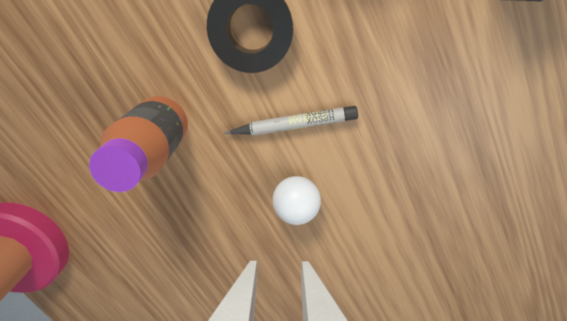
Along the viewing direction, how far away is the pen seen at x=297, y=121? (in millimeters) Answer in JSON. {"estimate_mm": 293}
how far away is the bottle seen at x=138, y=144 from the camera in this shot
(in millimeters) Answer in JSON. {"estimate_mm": 231}
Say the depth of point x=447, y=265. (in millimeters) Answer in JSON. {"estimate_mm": 363}
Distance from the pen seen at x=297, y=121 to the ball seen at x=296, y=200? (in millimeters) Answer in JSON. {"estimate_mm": 62}
